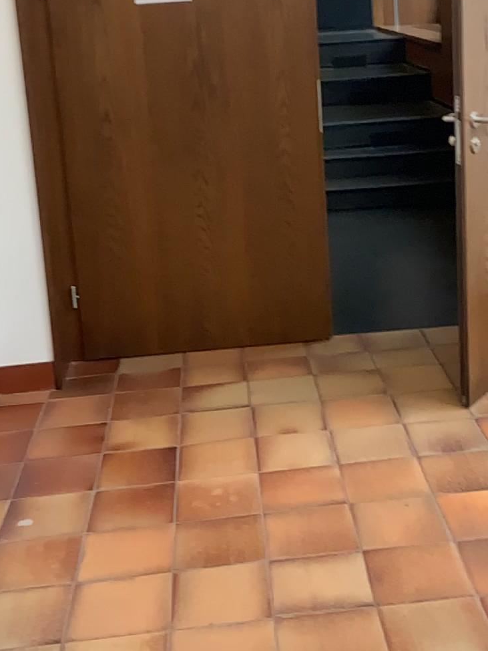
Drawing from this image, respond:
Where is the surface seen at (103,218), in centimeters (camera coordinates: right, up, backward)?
(-56, 42, -426)

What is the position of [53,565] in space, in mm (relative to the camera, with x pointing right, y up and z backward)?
(-496, -621, -2941)

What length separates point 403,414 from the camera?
3707 millimetres

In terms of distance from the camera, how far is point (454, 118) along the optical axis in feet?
11.4

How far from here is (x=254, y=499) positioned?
10.5ft

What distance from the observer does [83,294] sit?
435 centimetres

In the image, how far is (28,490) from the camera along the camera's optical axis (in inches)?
132

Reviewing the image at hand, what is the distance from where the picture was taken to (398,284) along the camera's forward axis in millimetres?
4388

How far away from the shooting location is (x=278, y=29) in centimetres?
403

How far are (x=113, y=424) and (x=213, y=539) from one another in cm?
92

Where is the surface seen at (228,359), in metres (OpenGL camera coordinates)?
(-0.06, -0.13, -4.32)

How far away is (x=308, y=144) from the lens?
420cm

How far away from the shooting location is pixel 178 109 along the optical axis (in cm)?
413
